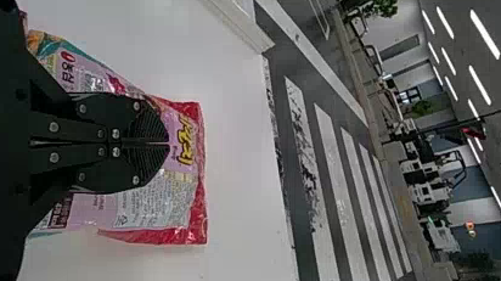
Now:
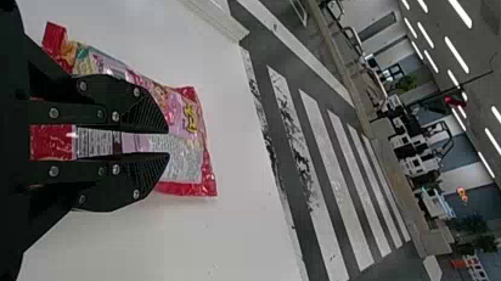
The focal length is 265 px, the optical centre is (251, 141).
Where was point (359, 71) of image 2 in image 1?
[376, 91]
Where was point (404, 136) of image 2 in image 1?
[415, 162]
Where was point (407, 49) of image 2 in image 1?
[428, 73]
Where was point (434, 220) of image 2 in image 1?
[438, 252]
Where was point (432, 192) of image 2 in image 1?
[439, 223]
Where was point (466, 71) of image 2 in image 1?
[488, 103]
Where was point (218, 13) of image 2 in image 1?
[243, 20]
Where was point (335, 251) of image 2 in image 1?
[333, 275]
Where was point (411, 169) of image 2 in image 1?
[419, 196]
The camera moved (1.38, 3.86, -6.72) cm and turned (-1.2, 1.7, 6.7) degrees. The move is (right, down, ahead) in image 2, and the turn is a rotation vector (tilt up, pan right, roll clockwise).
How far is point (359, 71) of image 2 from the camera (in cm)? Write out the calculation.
In image 1: (376, 91)
Lens distortion: small
Without the rotation = (376, 91) rotated by (1.2, -1.7, -6.7) degrees = (360, 72)
Parallax in x = 360 - 359 = 1 px, too small to triangulate
Estimated depth ~ 686.1 cm
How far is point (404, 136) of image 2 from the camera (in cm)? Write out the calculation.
In image 1: (415, 162)
Lens distortion: small
Without the rotation = (415, 162) rotated by (1.2, -1.7, -6.7) degrees = (405, 138)
Parallax in y = 138 - 136 = 2 px, too small to triangulate
Estimated depth ~ 810.5 cm
